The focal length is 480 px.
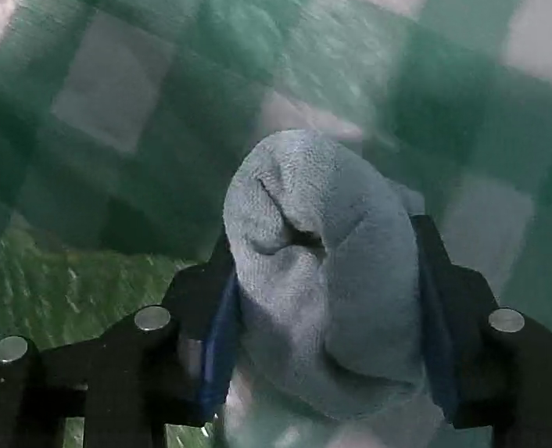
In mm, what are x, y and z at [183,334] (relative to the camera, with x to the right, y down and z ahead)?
(-16, 20, 82)

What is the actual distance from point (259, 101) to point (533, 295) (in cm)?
10.3

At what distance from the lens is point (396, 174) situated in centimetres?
13.2

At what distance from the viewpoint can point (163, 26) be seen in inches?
5.06

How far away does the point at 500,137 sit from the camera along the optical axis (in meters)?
0.13

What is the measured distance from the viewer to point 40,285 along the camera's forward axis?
0.431 feet

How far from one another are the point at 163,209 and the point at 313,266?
0.197 ft

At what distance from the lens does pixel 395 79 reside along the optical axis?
0.13 meters

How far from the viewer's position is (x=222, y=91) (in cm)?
13.1

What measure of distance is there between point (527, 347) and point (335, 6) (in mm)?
102

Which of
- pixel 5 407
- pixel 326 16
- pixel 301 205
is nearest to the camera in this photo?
pixel 5 407

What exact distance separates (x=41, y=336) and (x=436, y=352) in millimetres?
111

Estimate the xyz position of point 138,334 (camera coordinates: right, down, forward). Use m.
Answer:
(-0.024, 0.020, 0.081)

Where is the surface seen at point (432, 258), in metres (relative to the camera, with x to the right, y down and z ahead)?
(0.032, 0.008, 0.096)

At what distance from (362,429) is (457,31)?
0.12m

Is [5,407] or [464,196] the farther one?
[464,196]

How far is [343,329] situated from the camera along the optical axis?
91 millimetres

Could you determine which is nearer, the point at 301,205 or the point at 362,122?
the point at 301,205

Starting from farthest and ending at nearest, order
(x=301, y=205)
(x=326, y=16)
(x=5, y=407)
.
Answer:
(x=326, y=16), (x=301, y=205), (x=5, y=407)

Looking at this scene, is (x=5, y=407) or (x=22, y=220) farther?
(x=22, y=220)

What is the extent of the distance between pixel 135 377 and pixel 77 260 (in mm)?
71

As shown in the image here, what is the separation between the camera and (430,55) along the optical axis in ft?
0.41

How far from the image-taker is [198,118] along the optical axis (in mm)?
133
